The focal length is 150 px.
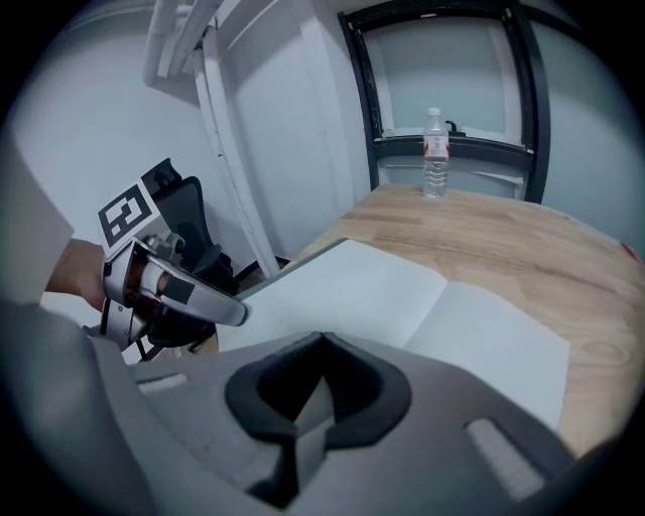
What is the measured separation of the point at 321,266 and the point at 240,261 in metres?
1.558

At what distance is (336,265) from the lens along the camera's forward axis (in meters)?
0.192

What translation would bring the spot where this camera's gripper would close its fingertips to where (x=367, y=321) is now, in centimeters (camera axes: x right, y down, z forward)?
(4.4, 0.1, 1.5)

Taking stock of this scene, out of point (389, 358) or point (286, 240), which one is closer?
point (389, 358)

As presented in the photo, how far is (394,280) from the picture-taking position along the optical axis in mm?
152

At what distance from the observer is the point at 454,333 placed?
8.7 cm

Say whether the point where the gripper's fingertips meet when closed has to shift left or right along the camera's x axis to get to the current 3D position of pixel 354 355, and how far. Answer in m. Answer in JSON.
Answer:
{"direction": "right", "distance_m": 0.023}

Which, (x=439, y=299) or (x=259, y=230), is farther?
(x=259, y=230)

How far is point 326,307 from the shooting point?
143 mm

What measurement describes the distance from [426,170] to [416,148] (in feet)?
1.676

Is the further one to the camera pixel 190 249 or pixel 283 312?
pixel 190 249

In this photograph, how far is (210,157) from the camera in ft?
3.247

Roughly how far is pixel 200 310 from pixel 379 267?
19.0cm

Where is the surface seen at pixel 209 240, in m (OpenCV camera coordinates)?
(-0.682, -0.108, 0.782)

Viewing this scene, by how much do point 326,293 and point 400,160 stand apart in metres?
0.941

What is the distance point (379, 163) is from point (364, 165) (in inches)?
5.69

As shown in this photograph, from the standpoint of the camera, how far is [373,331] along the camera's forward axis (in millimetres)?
115

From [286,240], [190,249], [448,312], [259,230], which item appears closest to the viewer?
[448,312]

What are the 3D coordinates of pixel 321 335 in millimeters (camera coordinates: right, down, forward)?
(-1, 54, 101)

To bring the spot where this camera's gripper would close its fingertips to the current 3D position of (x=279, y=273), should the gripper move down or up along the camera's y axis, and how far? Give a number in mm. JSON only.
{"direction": "up", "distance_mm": 32}

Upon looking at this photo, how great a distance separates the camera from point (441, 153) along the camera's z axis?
26.3 cm

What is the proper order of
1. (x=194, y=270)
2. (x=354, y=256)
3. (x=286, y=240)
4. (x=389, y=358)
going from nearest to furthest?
(x=389, y=358) → (x=354, y=256) → (x=194, y=270) → (x=286, y=240)

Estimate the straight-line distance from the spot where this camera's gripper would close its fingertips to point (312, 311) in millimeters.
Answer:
35

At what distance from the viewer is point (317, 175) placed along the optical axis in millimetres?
762

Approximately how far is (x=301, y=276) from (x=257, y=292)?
0.059 m

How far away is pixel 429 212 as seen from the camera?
0.272 metres

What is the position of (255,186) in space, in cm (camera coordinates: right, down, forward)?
(-55.4, -58.5, 111.7)
